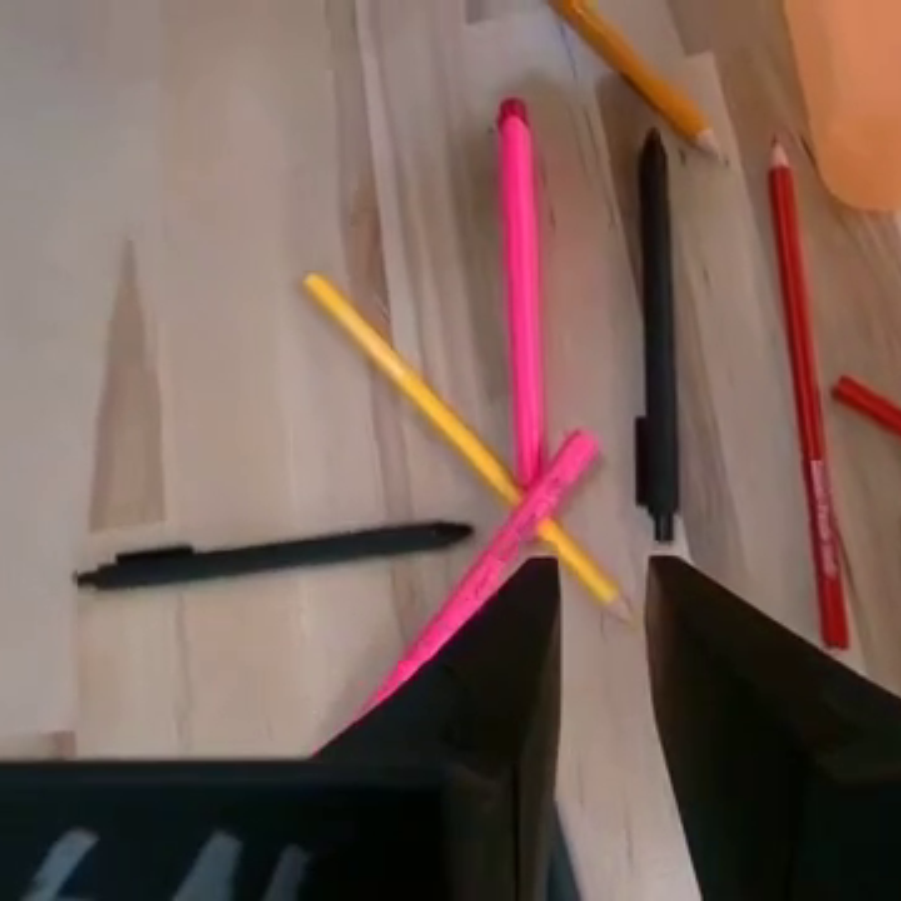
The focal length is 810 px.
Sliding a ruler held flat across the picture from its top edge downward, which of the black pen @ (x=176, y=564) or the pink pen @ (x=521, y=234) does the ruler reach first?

The pink pen

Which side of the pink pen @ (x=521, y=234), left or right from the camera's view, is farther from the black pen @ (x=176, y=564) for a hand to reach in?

Right

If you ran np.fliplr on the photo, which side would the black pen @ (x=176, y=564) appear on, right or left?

Right

